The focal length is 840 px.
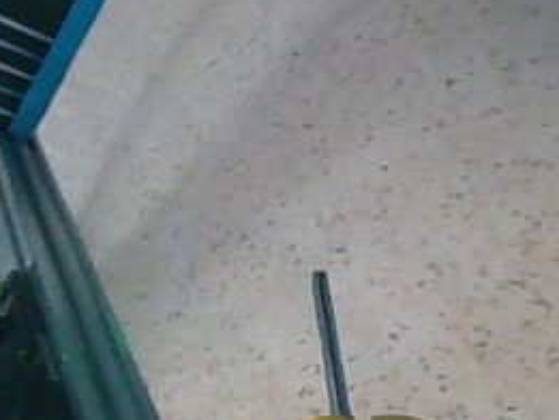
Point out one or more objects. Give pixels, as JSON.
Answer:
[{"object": "thin dark grey metal key", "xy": [333, 346]}]

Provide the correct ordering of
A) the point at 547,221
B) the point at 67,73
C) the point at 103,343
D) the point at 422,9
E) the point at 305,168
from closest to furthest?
the point at 547,221, the point at 422,9, the point at 305,168, the point at 103,343, the point at 67,73

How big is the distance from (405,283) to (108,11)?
40.5 centimetres

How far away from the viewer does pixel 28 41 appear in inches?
28.37

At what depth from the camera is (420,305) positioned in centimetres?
28.0

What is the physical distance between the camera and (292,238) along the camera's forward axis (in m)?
0.348

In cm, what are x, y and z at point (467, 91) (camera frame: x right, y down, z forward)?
(6.7, -4.2, 29.2)

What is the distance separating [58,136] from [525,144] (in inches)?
16.61

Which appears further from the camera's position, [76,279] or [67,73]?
[67,73]

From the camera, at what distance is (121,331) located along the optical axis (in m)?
0.442

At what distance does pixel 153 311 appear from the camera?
421 mm

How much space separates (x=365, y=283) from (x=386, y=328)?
2.2cm

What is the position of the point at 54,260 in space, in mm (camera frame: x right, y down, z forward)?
(-138, 30, 536)

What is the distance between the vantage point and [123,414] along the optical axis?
1.348ft

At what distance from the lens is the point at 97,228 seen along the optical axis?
507 millimetres

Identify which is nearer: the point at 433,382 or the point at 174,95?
the point at 433,382

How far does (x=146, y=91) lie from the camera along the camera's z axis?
0.514m

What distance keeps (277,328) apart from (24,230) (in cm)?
31.6
